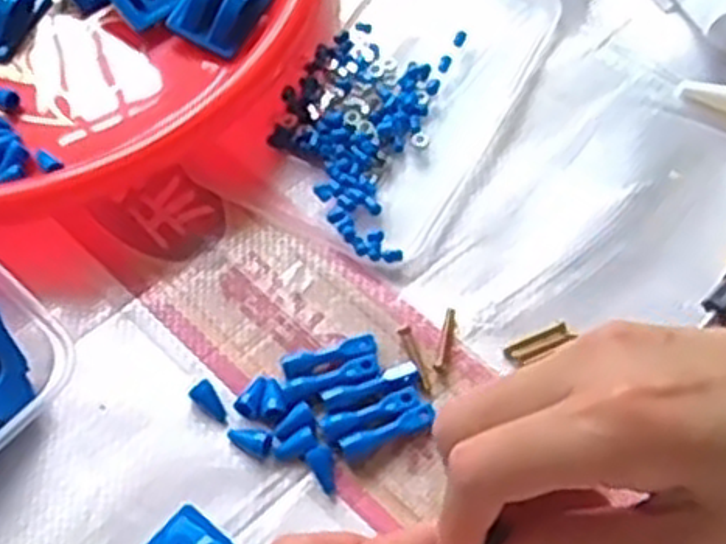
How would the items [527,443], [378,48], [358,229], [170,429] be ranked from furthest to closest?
[378,48]
[358,229]
[170,429]
[527,443]

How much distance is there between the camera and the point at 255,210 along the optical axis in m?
0.429

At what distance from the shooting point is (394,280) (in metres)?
0.415

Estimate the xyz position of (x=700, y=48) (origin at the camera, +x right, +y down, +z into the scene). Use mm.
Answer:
(151, -100, 466)

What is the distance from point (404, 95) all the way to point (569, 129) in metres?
0.073

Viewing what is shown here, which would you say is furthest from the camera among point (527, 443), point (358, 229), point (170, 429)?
point (358, 229)

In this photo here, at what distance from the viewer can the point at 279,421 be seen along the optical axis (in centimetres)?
37.8

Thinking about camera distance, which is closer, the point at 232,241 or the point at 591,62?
the point at 232,241

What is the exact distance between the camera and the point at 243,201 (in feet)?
1.416

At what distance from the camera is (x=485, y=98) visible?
46.0cm

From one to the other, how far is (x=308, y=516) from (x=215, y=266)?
0.357 ft

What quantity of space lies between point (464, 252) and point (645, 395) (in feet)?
0.552

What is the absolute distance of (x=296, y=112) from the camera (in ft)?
1.469

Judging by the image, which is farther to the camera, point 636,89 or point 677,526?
point 636,89

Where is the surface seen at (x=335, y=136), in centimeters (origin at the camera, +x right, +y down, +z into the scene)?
(-1.2, -5.8, 43.7)

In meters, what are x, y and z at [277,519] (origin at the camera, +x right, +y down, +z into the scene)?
(-0.030, 0.088, 0.366)

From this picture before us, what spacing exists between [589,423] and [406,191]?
19.0 centimetres

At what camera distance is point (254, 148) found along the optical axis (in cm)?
44.1

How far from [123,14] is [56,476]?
215mm

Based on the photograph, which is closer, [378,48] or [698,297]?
[698,297]

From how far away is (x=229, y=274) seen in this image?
1.356 feet

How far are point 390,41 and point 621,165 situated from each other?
4.59 inches

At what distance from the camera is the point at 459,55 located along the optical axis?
46.8 cm
